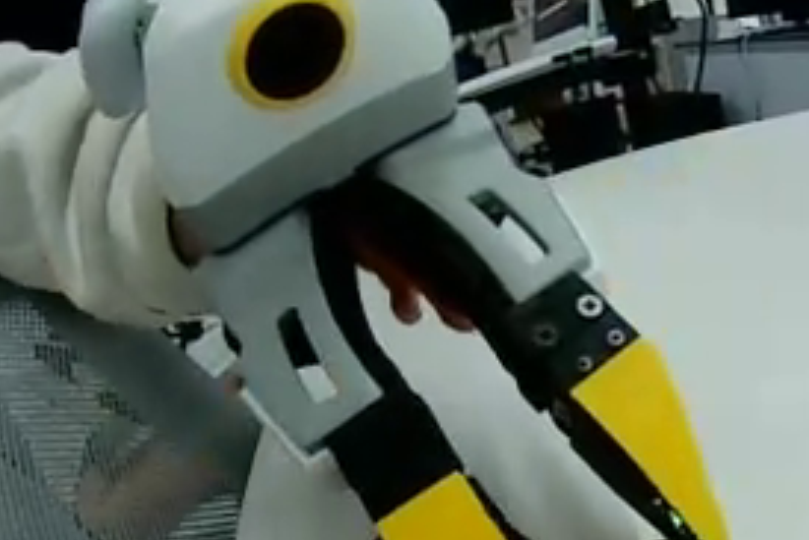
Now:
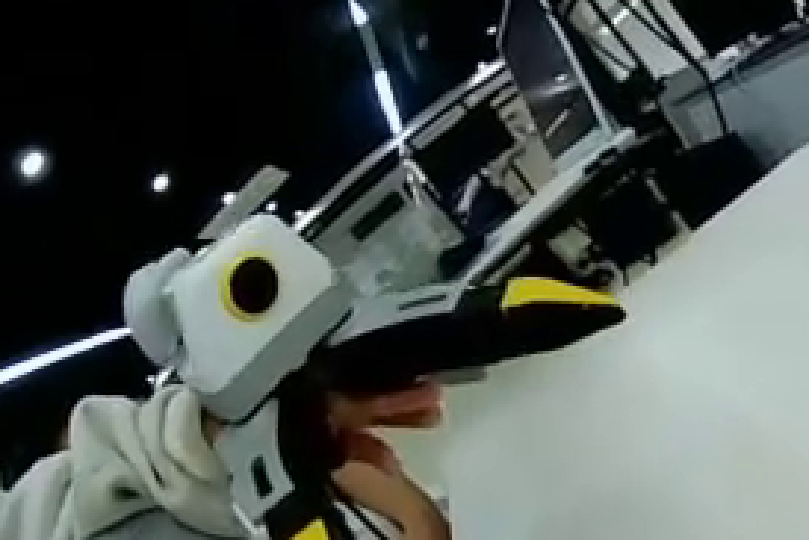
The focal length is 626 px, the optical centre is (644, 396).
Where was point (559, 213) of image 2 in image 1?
[515, 90]
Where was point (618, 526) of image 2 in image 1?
[438, 368]
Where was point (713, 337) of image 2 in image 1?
[596, 241]
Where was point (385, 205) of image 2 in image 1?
hidden
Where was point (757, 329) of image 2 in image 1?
[638, 246]
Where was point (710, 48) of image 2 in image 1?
[733, 9]
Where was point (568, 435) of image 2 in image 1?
hidden
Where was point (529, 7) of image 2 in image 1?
out of view
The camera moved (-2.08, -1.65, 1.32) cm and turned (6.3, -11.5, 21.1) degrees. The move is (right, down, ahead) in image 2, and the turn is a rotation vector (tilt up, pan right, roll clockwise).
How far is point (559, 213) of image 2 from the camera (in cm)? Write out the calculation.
In image 1: (515, 90)
Lens distortion: too large to triangulate
Estimated depth ≈ 64.4 cm
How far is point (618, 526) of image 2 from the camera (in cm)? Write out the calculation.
In image 1: (438, 368)
Lens distortion: too large to triangulate
Estimated depth ≈ 28.3 cm
